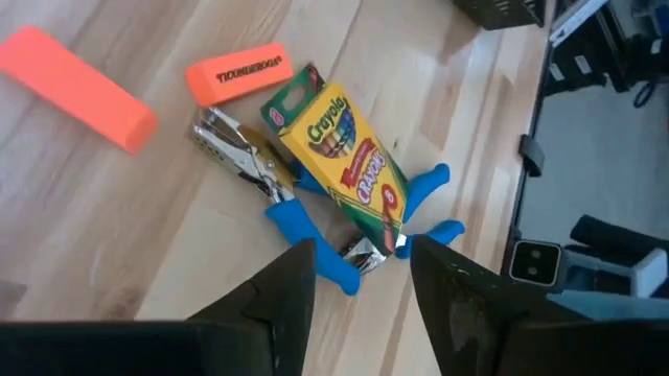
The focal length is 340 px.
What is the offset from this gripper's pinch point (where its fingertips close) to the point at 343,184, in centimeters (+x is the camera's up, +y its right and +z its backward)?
(2.3, -0.6, -8.7)

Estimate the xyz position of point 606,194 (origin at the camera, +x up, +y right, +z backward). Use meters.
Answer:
(-0.030, 2.192, -2.716)

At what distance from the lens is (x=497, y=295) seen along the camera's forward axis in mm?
66

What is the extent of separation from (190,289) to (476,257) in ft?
0.897

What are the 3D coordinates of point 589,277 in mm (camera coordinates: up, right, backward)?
(-305, 892, -1182)

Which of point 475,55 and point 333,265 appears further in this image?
point 475,55

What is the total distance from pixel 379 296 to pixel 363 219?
8.9 cm

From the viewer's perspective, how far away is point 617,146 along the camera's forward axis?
2914mm

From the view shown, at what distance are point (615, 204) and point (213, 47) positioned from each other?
3.587 metres

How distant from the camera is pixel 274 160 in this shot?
195 millimetres

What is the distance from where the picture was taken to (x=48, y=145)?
14.6 centimetres

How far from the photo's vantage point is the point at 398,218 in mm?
224

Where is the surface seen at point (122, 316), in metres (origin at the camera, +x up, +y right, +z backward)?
(-0.060, -0.102, -0.160)

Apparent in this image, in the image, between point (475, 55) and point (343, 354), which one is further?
point (475, 55)

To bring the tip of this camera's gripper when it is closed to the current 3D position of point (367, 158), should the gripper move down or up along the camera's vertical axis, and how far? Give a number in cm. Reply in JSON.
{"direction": "up", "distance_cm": 4.0}

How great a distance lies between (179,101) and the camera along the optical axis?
0.584 feet

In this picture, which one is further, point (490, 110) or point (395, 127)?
point (490, 110)

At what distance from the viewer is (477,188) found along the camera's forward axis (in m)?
0.348

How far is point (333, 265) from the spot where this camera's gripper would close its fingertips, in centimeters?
9.5

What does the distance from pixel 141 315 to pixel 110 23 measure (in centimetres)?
14.2

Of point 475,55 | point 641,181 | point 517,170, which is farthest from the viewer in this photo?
point 641,181

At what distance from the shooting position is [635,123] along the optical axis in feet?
10.653

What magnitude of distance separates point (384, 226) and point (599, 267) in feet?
4.337

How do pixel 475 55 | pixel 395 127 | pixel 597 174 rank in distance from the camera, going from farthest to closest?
pixel 597 174 → pixel 475 55 → pixel 395 127

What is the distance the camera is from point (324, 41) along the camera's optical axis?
9.31 inches

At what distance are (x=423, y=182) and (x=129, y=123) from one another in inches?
7.95

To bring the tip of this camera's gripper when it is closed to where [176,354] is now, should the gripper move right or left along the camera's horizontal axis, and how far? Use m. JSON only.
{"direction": "left", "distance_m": 0.027}
